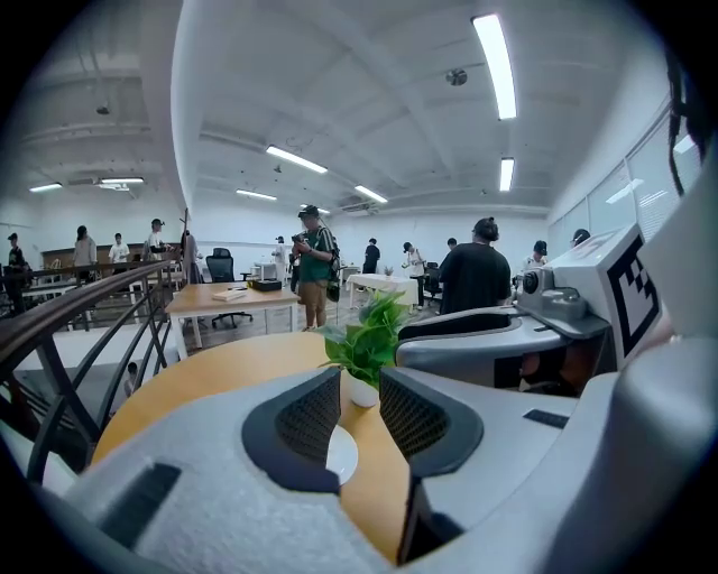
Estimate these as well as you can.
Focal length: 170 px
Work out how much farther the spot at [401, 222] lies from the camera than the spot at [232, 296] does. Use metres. 4.3 m
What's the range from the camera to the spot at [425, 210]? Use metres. 4.7 m
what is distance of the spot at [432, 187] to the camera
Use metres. 4.4 m
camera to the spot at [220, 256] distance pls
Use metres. 2.3 m
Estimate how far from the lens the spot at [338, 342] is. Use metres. 0.3 m
